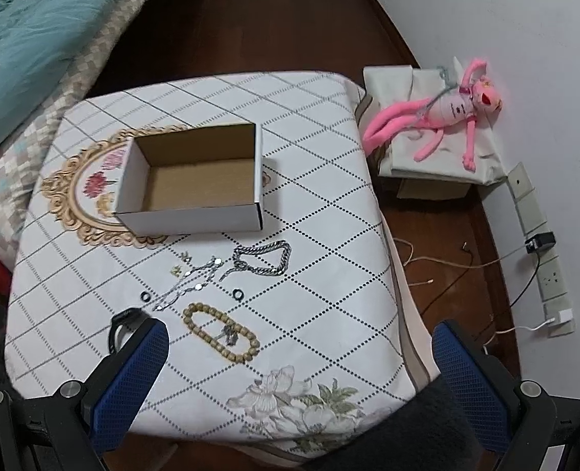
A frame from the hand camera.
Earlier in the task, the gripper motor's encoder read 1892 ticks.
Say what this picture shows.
It shows a view from above of a cloth-covered table with an open box and small bands on it, beside a chair with a pink plush toy.
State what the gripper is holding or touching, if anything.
Nothing that can be seen.
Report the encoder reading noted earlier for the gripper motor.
The encoder reading was 1892 ticks.
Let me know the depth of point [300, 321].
Point [300, 321] sits about 360 mm away.
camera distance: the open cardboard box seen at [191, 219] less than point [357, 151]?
Yes.
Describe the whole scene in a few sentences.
A table covered with a patterned white cloth holds an open box, several bracelet-like bands and a few small dark objects. To the right, a pink plush toy lies on a cushioned chair above a reddish-brown floor, with cables and a power outlet by the wall. Dark gripper parts show at the lower left and lower right.
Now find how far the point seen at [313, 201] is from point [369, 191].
roughly 82 mm
